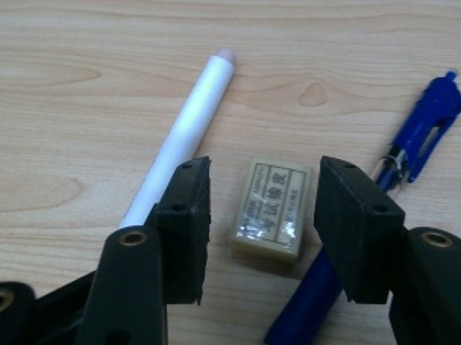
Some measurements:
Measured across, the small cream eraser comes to 20 mm.
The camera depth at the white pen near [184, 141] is 127 mm.
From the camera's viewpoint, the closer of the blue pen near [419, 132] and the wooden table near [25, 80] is the blue pen.
